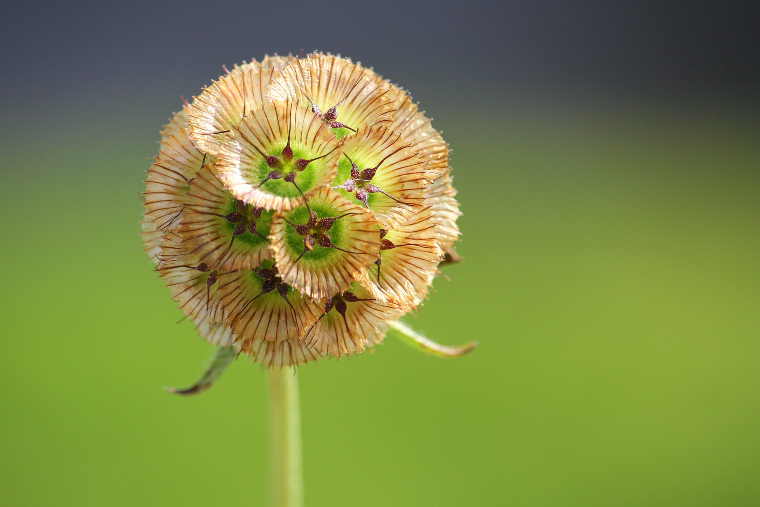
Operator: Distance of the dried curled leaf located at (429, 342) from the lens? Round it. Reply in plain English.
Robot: I'd say 0.11 metres.
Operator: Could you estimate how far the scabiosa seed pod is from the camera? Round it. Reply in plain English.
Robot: Roughly 0.09 metres from the viewpoint.
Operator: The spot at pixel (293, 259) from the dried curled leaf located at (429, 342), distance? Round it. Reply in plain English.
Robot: Close to 0.02 metres.
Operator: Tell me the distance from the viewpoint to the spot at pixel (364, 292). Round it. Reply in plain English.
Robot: Its depth is about 0.10 metres.
